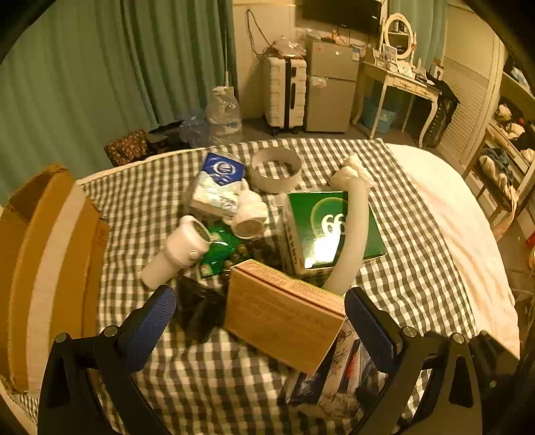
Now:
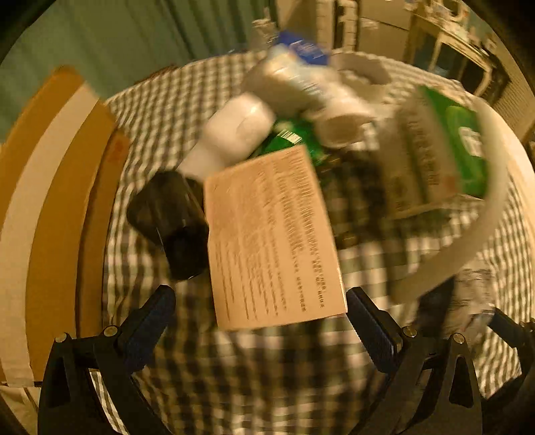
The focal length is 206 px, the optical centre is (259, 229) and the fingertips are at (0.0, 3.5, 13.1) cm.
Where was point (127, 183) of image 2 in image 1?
[110, 262]
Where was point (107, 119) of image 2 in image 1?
[94, 211]
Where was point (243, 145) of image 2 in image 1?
[188, 261]
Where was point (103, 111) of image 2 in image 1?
[91, 205]
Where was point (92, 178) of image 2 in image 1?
[88, 258]
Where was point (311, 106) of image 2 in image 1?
[227, 214]
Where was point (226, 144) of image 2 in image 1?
[178, 260]
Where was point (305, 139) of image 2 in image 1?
[224, 237]
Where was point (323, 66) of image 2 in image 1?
[236, 181]
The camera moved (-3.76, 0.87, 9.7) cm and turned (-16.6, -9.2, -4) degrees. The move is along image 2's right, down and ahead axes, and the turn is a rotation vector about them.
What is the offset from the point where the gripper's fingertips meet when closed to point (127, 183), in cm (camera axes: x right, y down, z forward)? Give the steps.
In image 1: (110, 262)
Lens distortion: too large to triangulate
Depth ≈ 19.7 cm
Right of the camera ≈ -15.0 cm
Down from the camera ≈ -5.2 cm
From the fingertips = (right, down, depth) − fingertips = (-15.0, -5.2, 19.7) − (0.0, 3.5, 13.1) = (-15.0, -8.7, 6.6) cm
Between the fingers? no
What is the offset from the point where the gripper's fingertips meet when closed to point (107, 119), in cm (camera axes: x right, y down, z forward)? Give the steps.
In image 1: (94, 211)
Lens distortion: too large to triangulate
Depth ≈ 15.8 cm
Right of the camera ≈ -16.9 cm
Down from the camera ≈ -12.2 cm
From the fingertips = (right, down, depth) − fingertips = (-16.9, -12.2, 15.8) − (0.0, 3.5, 13.1) = (-16.9, -15.7, 2.7) cm
Between the fingers? no
